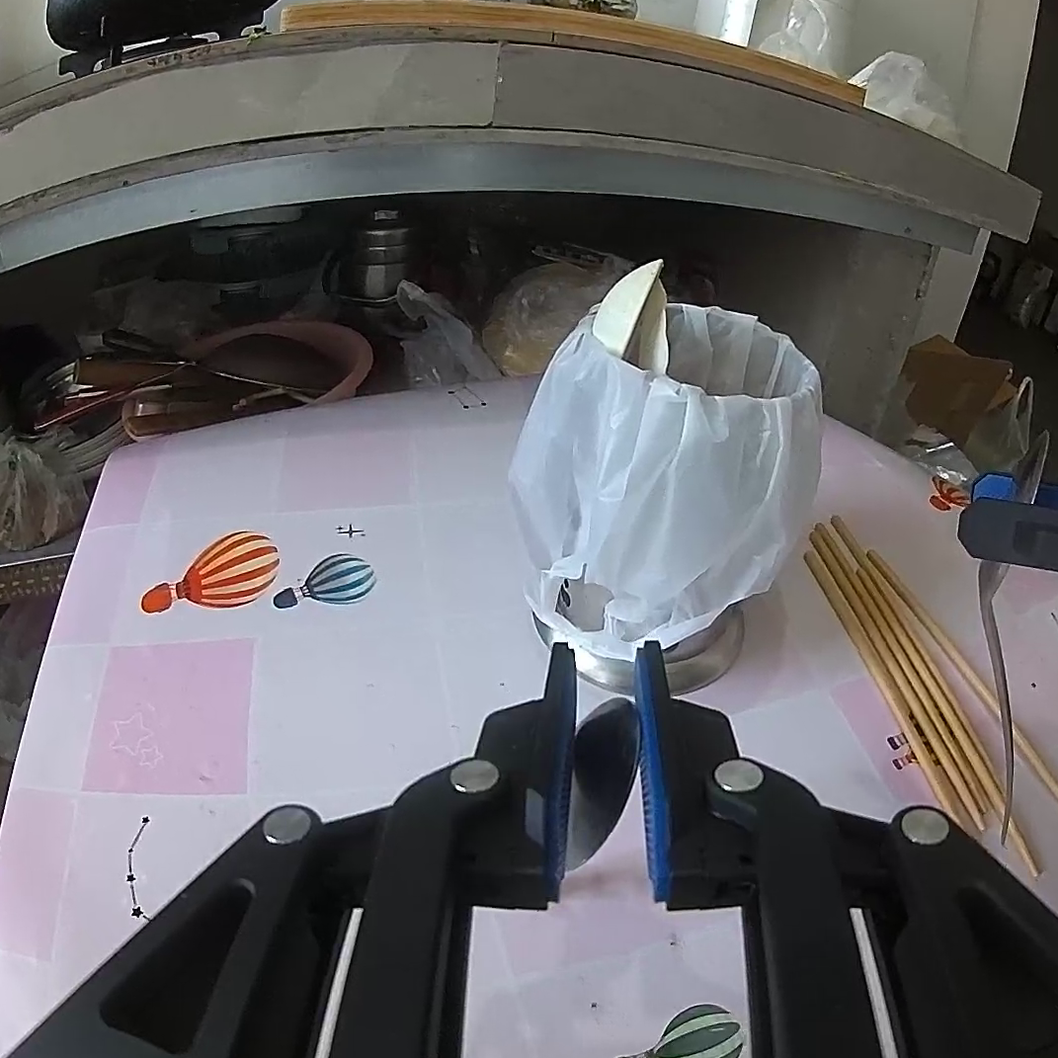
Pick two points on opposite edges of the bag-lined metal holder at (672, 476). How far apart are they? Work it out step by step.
True span ~ 12.2 cm
Edge pixels: (527, 415), (785, 562)
Span in the image = sqrt((785 - 527)**2 + (562 - 415)**2) = 297 px
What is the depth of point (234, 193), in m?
0.31
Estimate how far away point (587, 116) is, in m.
0.33
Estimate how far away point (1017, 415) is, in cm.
122.7
